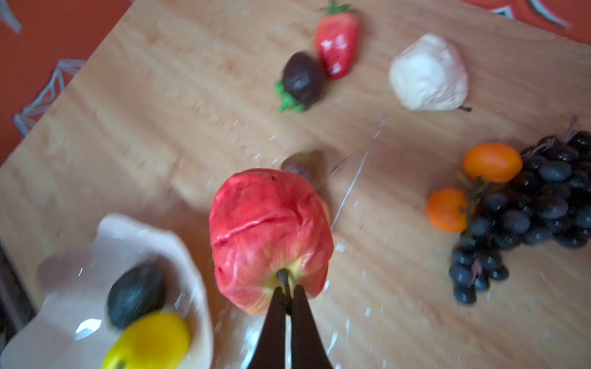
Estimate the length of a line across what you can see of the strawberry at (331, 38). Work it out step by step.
Real size ~ 5.4 cm
Opposite edges: (315, 35), (357, 44)
Apparent size = sqrt((357 - 315)**2 + (44 - 35)**2) = 43 px
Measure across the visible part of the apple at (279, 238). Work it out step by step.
Real size ~ 5.7 cm
Opposite edges: (211, 248), (330, 232)
Apparent size = sqrt((330 - 211)**2 + (248 - 232)**2) = 120 px
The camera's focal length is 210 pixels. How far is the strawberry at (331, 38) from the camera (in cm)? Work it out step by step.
Distance from the camera = focal length * real size / apparent size = 210 * 5.4 / 43 = 26.4 cm
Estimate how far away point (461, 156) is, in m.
0.24
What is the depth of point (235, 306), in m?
0.26
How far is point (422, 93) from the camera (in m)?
0.23
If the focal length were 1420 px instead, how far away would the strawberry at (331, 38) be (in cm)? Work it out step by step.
Distance from the camera = focal length * real size / apparent size = 1420 * 5.4 / 43 = 178.3 cm
